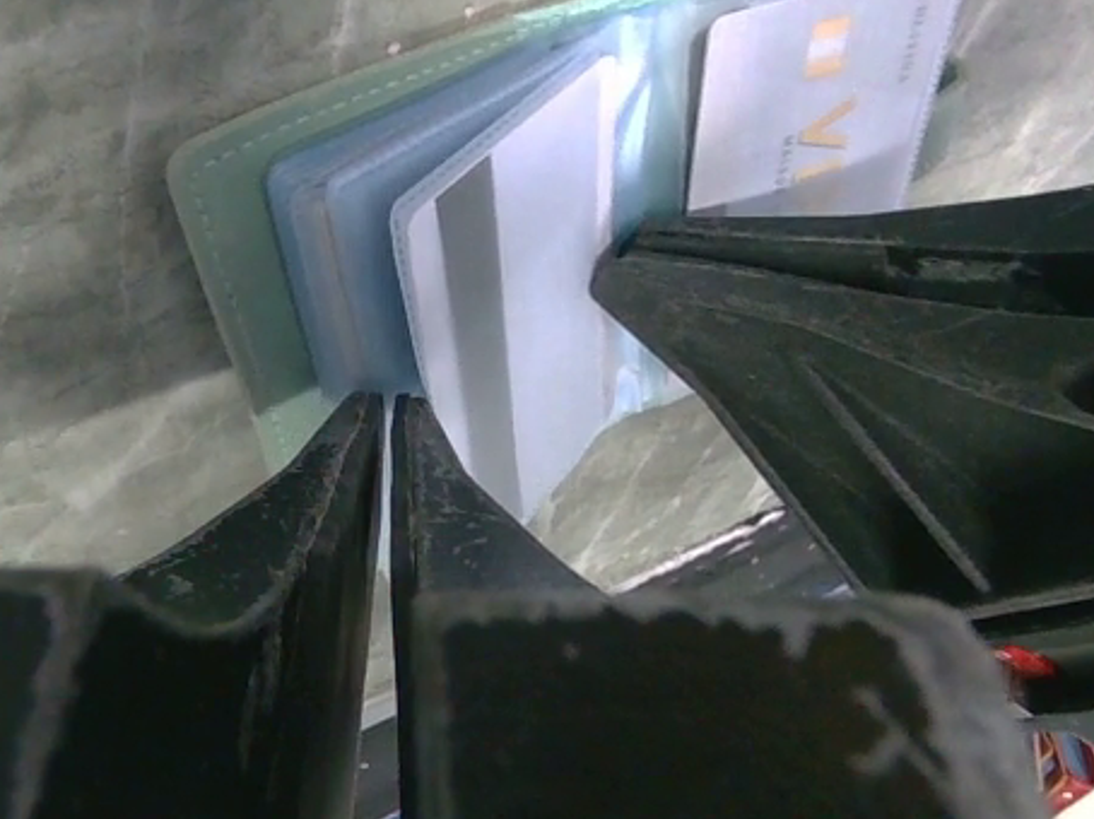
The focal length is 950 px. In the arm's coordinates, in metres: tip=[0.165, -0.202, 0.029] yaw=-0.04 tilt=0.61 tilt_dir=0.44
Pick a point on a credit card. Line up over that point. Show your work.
Credit card: pixel (820, 75)
Spot straight below the gripper: (361, 340)
Gap right in the picture ≈ 0.088 m
Gap up in the picture ≈ 0.037 m
Picture right, in the arm's axes = (cos(yaw), sin(yaw)) = (cos(-0.04), sin(-0.04)) = (0.999, -0.040)
Picture up, in the arm's axes = (-sin(yaw), cos(yaw)) = (0.040, 0.999)
Move = gap right × picture right + gap up × picture up = 0.088 × (0.999, -0.040) + 0.037 × (0.040, 0.999) = (0.089, 0.033) m
Target = tip + move = (0.165, -0.202) + (0.089, 0.033) = (0.254, -0.169) m
Distance to move = √(0.089² + 0.033²) = 0.095 m
Lined up to begin with (within 0.02 m)? 0.095 ≥ 0.02, so no
